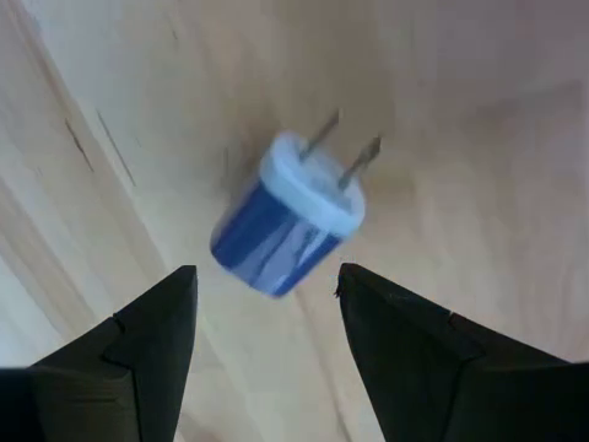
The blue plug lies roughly 2.2 cm from the fingertips.
